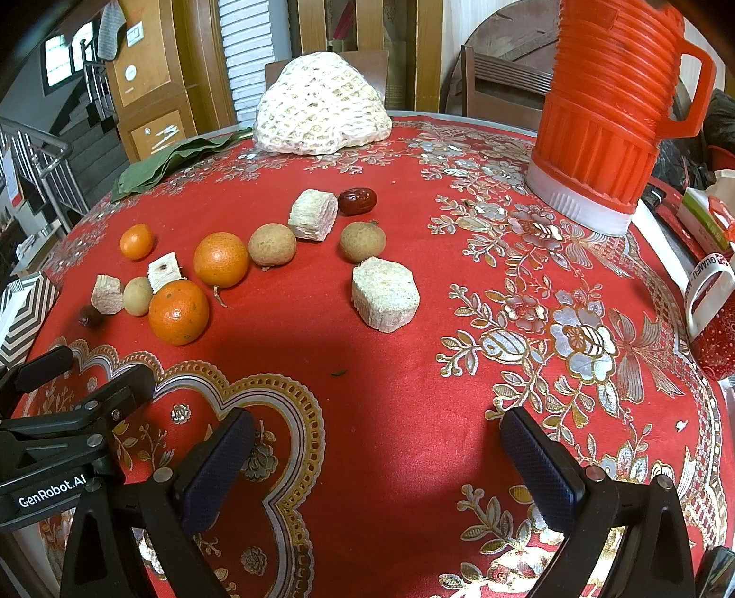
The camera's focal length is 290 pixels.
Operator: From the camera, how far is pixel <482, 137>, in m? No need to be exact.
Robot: 0.35 m
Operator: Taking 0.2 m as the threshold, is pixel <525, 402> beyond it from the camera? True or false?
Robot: false
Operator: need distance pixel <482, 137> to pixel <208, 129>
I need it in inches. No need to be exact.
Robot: 38 in
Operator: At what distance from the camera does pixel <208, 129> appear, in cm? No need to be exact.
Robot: 82 cm
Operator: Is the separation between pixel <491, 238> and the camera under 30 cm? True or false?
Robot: true
